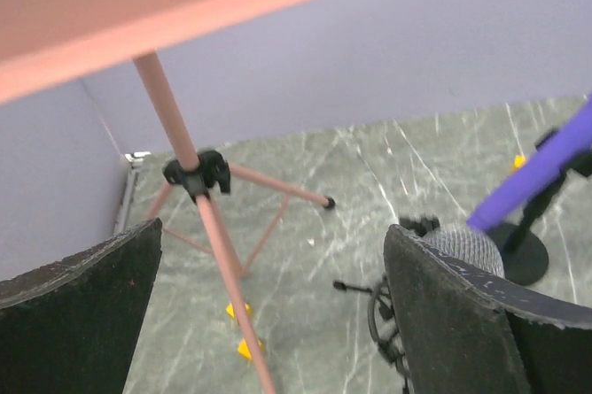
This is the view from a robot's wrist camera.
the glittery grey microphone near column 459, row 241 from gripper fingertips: 14.1 cm.
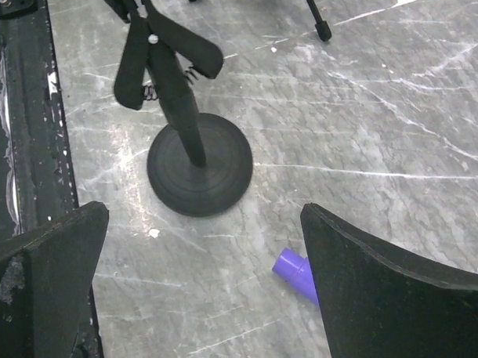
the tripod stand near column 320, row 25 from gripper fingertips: 31.1 cm.
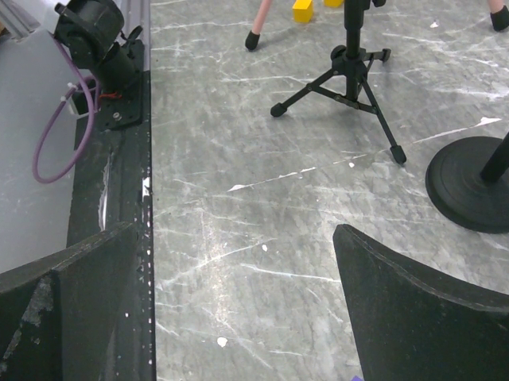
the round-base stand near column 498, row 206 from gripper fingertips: 31.2 cm.
